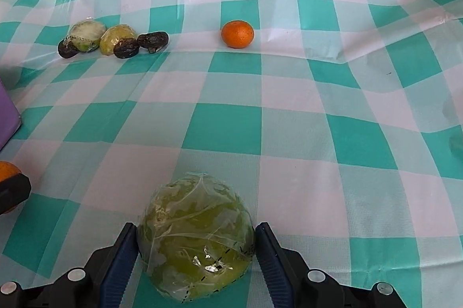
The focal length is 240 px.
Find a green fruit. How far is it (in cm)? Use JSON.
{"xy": [196, 234], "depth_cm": 9.5}
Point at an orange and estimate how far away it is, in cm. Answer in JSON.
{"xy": [238, 34], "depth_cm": 26.1}
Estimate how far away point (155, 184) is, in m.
0.157
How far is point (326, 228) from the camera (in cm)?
12.4
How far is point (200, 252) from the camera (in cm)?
9.2
